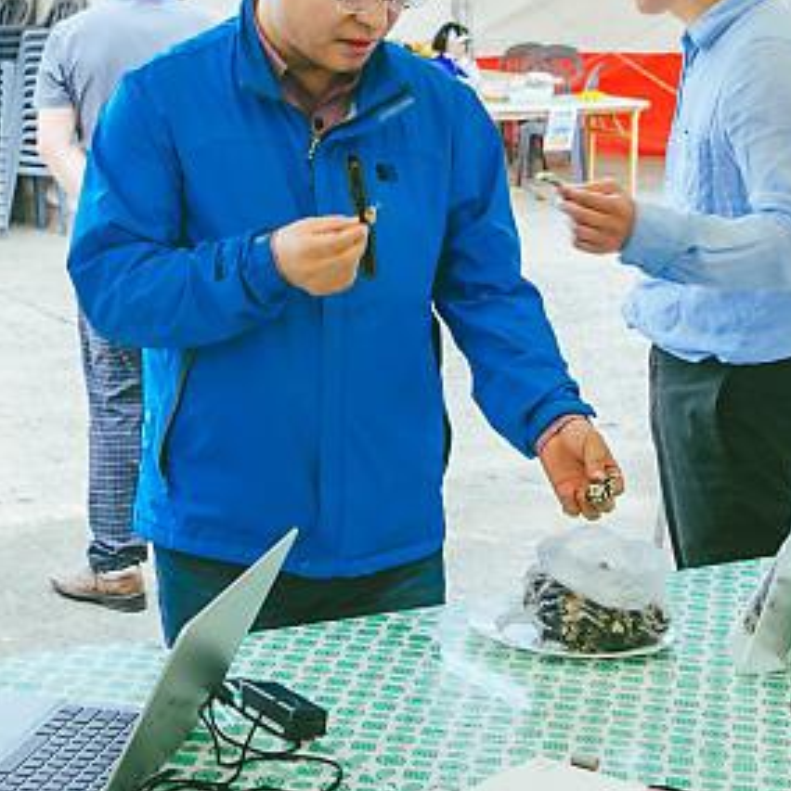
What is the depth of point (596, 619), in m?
2.10
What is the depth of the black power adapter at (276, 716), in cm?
185.4
